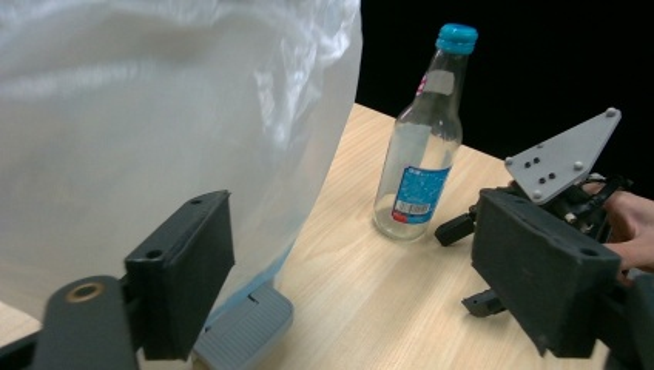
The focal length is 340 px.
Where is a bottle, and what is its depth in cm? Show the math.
Position in the image: (428, 134)
Endpoints: (388, 235), (469, 26)
Size in the image = sqrt((469 - 388)^2 + (235 - 26)^2) = 224 px
Actual size ≈ 20.5 cm
Depth = focal length * actual size / size in the image = 340 * 20.5 / 224 = 31.1 cm
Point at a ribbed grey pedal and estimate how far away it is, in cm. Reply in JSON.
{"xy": [241, 335], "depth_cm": 22.9}
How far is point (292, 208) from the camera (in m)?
0.197
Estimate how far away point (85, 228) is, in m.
0.114
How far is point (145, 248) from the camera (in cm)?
6.8
